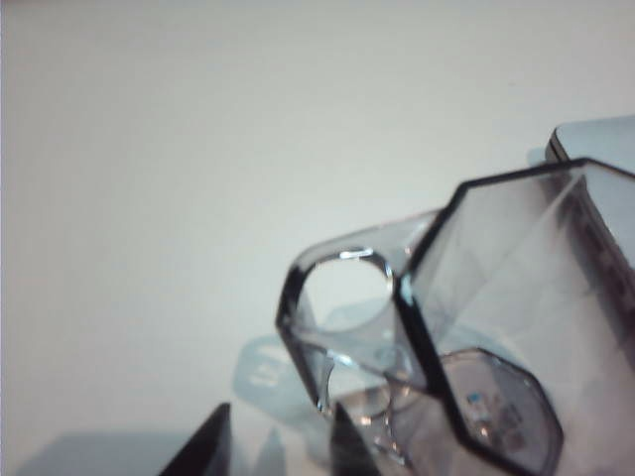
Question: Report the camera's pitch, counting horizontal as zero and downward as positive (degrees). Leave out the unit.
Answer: 56

